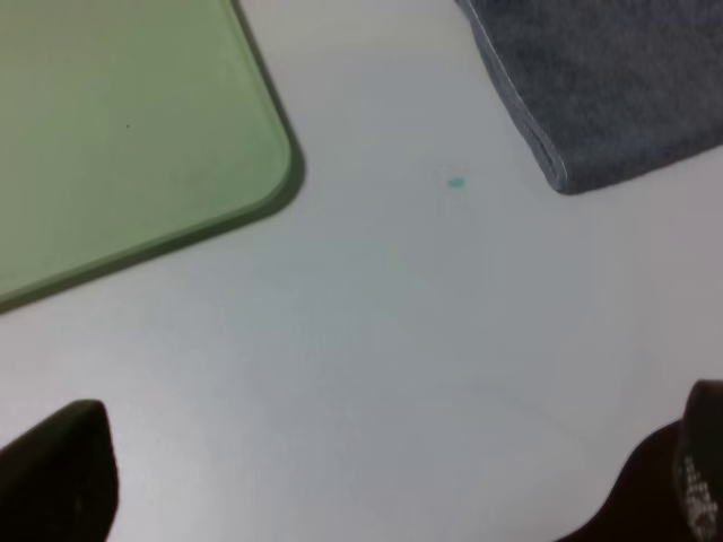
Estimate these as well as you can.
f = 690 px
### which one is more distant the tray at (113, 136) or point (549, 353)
tray at (113, 136)

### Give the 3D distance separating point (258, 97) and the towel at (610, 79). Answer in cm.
19.1

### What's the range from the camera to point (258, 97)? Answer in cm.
39.3

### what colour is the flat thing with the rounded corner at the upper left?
pale green

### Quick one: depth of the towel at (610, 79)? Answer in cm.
36.0

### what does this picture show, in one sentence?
a white tabletop with a pale green tray or board on one side and a dark grey cloth on the other, seen from above with dark gripper fingers at the bottom corners.

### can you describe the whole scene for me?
it's a close view looking down at a mostly bare white surface. a flat pale green tray or board with a rounded corner comes in at the upper left, and a piece of dark grey fabric lies at the upper right. there's a small teal mark on the surface, and dark gripper parts poke in at the bottom corners.

